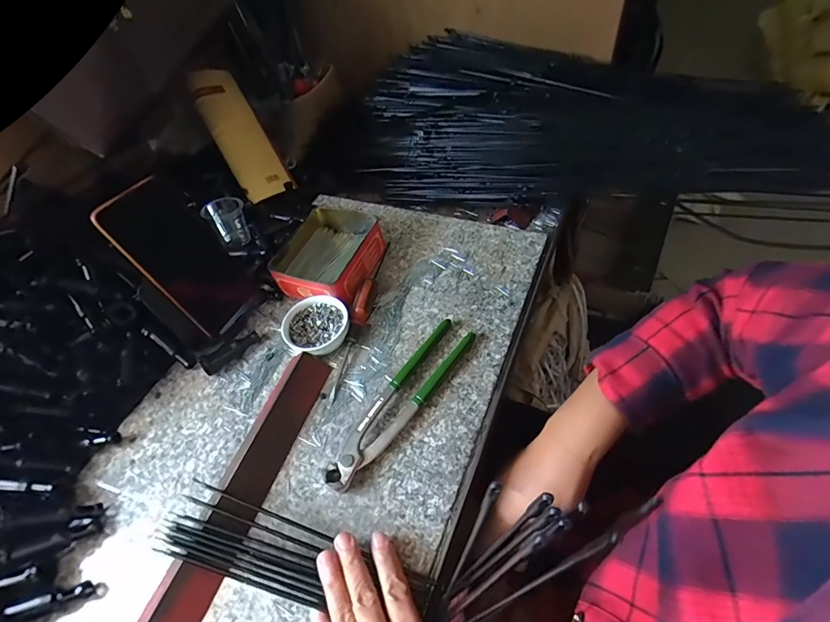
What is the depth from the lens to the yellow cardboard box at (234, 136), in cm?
61.3
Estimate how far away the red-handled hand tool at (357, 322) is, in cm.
43.7
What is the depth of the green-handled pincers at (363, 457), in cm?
39.0
